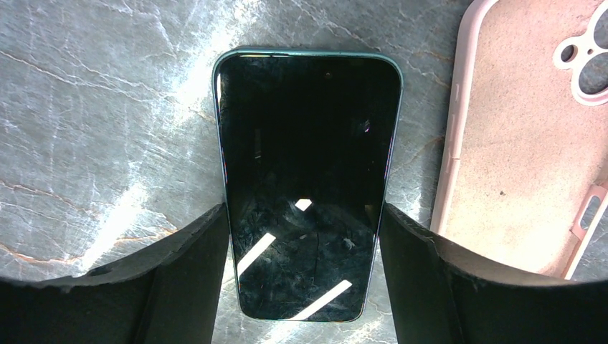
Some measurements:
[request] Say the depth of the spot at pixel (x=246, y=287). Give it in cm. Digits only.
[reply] 16.1
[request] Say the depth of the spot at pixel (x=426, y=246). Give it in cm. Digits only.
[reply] 9.1
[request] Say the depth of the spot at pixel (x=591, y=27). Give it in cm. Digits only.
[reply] 11.6
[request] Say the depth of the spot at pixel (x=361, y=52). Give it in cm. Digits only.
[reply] 11.9
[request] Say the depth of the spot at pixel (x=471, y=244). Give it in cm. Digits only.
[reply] 16.1
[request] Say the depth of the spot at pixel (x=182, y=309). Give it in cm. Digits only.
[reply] 8.8
